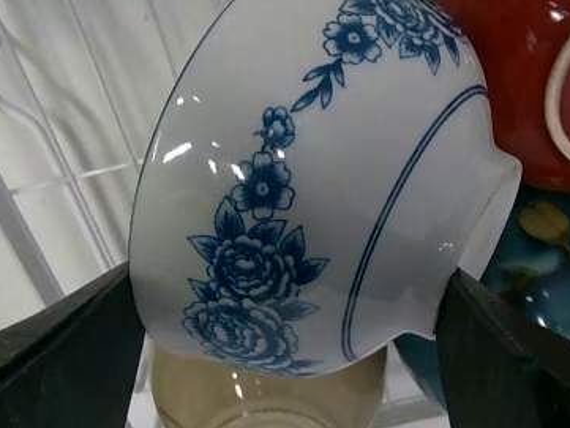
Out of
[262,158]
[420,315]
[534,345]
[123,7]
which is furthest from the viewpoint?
[123,7]

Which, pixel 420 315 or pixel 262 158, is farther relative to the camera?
pixel 420 315

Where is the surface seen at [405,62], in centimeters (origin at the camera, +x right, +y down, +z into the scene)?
(2.4, -3.0, 12.3)

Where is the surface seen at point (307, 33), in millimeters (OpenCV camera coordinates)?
(4, -35, 120)

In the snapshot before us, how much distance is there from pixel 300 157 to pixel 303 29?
0.084 ft

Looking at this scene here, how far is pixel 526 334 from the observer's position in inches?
3.83

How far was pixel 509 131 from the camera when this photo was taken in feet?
0.595

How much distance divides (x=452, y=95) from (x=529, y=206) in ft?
0.415

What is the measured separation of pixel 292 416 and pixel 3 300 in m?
0.183

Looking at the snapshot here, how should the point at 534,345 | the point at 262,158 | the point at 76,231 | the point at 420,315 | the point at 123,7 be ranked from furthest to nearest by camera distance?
1. the point at 76,231
2. the point at 123,7
3. the point at 420,315
4. the point at 262,158
5. the point at 534,345

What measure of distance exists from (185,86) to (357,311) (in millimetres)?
57

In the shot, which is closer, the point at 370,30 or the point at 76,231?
the point at 370,30

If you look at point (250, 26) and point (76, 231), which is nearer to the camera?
point (250, 26)

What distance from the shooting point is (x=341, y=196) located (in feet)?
0.386

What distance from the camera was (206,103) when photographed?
0.118 m

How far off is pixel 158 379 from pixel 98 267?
84 mm

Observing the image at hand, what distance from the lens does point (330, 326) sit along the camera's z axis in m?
0.130

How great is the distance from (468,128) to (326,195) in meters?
0.037

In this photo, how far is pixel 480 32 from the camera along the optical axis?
173mm

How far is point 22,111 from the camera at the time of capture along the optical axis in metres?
0.278

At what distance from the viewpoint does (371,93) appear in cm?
11.9

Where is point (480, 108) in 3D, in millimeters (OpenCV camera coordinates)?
(44, -24, 137)

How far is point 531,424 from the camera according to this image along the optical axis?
8.2cm
